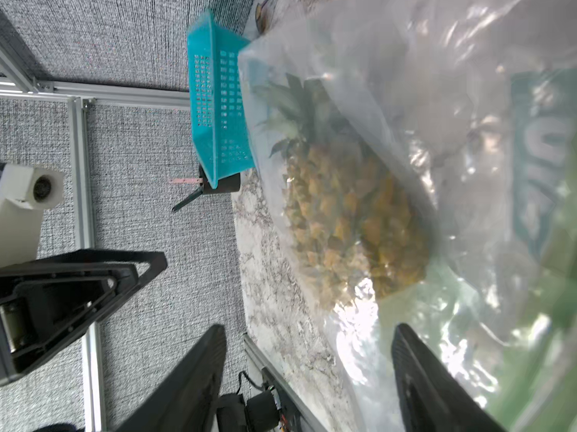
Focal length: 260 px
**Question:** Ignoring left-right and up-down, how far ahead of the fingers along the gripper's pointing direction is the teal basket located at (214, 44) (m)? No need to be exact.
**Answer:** The teal basket located at (214, 44) is 0.37 metres ahead.

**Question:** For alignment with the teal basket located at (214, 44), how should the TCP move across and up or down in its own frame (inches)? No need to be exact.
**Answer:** The alignment correction needed for the teal basket located at (214, 44) in gripper coordinates is 6 inches to the left and 4 inches up.

